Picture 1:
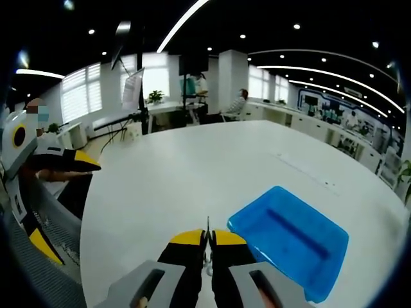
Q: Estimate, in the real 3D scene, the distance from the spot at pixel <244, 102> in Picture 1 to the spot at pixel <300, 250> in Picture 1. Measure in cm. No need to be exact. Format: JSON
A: {"result_cm": 224}
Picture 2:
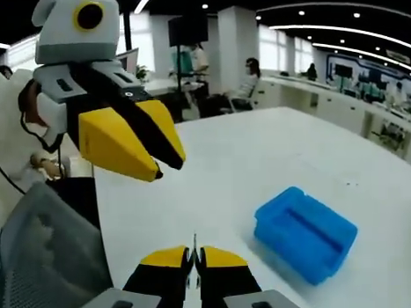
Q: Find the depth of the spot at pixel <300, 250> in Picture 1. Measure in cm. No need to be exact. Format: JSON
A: {"result_cm": 14}
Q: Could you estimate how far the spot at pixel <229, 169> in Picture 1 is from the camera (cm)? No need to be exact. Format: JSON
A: {"result_cm": 36}
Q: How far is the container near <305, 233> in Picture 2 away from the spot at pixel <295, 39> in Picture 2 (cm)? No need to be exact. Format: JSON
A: {"result_cm": 664}
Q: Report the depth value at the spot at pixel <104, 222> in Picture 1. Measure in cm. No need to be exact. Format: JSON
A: {"result_cm": 18}
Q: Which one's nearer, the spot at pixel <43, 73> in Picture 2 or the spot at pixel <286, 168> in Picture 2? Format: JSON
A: {"result": "spot at pixel <43, 73> in Picture 2"}
